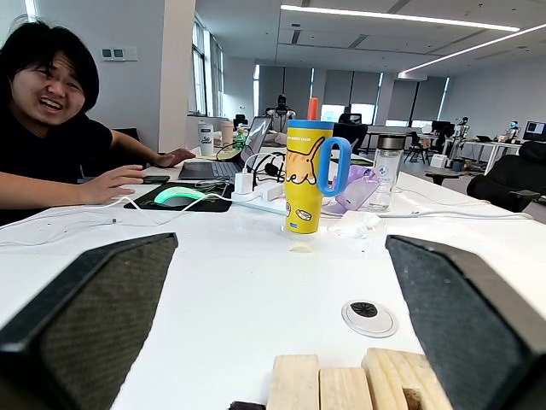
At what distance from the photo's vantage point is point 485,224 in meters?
0.601

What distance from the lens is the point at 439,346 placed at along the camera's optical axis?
6.7cm

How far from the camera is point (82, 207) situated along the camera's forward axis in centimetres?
57.6

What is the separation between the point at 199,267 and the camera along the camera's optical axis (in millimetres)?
369

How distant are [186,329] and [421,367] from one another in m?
0.212

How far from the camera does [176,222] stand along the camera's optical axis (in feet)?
1.716

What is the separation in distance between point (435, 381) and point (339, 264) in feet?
0.699

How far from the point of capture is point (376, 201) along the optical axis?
0.659m

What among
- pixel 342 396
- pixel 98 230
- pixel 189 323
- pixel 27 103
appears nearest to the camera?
pixel 342 396

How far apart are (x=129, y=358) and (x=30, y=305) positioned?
27mm

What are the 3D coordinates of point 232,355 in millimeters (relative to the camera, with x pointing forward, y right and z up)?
(234, -42, -120)

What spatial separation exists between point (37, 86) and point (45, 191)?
27.6 cm

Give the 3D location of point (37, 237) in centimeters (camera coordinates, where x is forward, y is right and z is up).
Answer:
(43.3, -40.4, -2.3)

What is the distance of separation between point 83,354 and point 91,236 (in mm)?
489

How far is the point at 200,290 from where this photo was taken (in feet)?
1.048

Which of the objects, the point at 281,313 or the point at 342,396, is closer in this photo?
the point at 342,396

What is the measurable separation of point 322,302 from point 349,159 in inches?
9.34

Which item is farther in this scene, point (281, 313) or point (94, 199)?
point (94, 199)

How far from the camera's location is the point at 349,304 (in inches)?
11.98

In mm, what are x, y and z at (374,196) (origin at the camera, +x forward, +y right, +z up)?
(657, 246, 69)

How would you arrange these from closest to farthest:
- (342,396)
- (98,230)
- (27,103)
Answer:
(342,396) < (98,230) < (27,103)

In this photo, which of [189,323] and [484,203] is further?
[484,203]

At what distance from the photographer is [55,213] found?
1.748 feet
